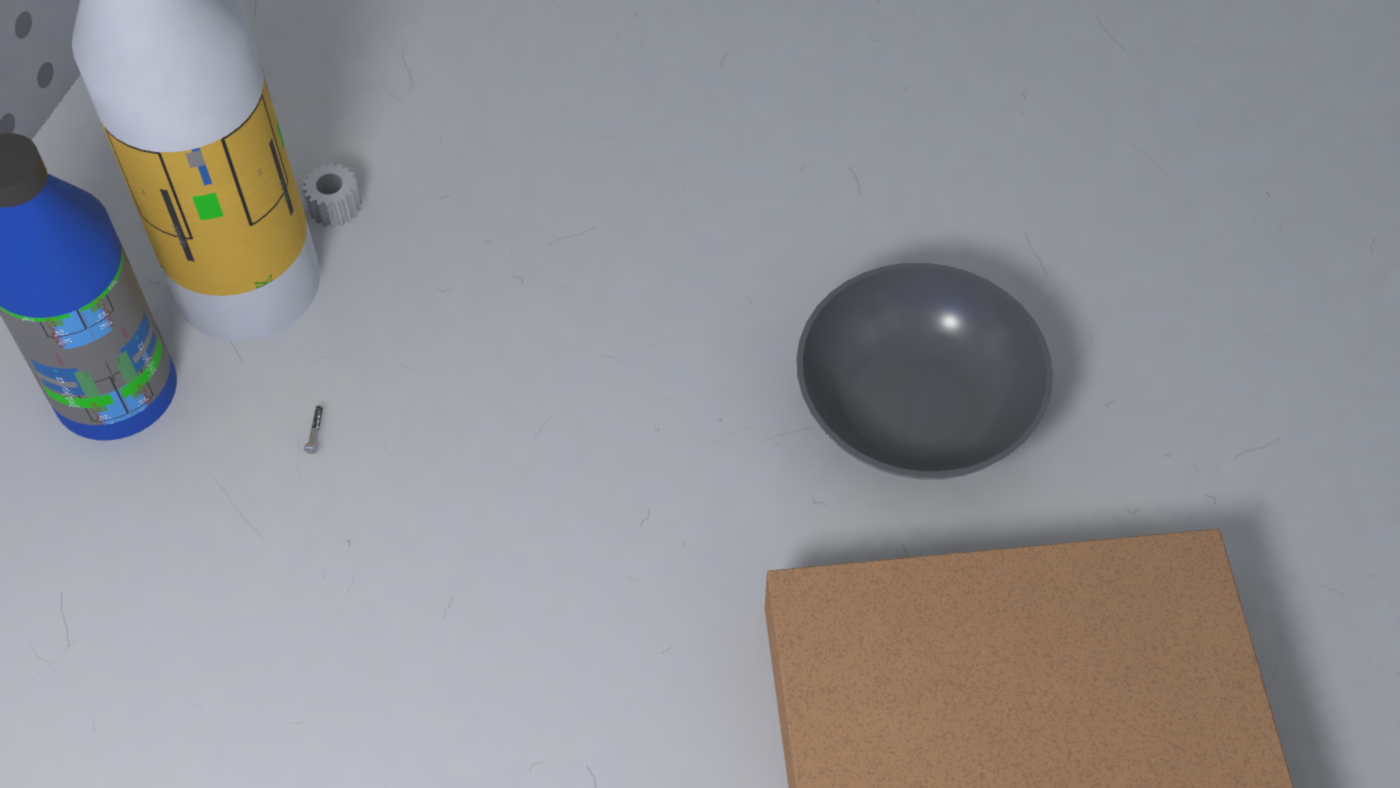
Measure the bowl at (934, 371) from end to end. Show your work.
Actual size ≈ 12.4 cm
Endpoints: (797, 371), (1052, 371)
Apparent size = 1052 - 797 = 255 px
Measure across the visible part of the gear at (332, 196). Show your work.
Actual size ≈ 3.4 cm
Endpoints: (323, 165), (341, 226)
Apparent size = sqrt((341 - 323)^2 + (226 - 165)^2) = 64 px
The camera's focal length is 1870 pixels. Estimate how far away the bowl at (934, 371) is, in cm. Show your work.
Depth = focal length * actual size / apparent size = 1870 * 12.4 / 255 = 90.9 cm
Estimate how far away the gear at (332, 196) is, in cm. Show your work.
Depth = focal length * actual size / apparent size = 1870 * 3.4 / 64 = 99.3 cm
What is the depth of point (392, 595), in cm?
87.9
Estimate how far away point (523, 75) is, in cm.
105.2
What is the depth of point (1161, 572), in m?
0.839
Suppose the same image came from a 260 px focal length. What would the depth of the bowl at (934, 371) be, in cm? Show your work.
Depth = focal length * actual size / apparent size = 260 * 12.4 / 255 = 12.6 cm
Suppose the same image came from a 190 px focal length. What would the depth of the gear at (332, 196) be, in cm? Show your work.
Depth = focal length * actual size / apparent size = 190 * 3.4 / 64 = 10.1 cm
